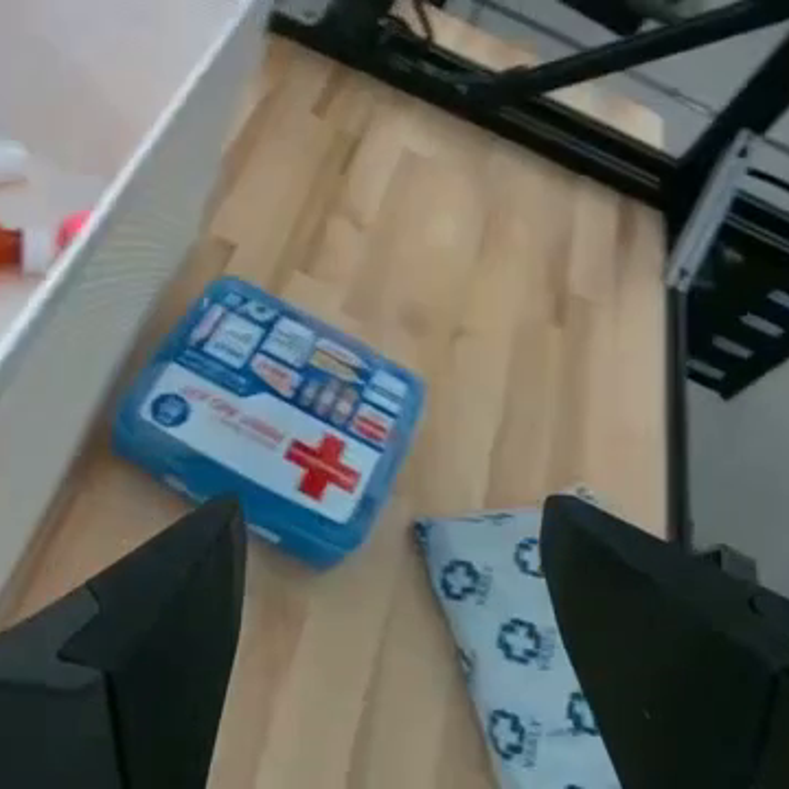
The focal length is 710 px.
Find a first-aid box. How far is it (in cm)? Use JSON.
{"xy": [270, 408], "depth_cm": 40.9}
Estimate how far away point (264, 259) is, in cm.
52.4
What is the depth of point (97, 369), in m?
0.333
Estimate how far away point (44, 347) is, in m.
0.218
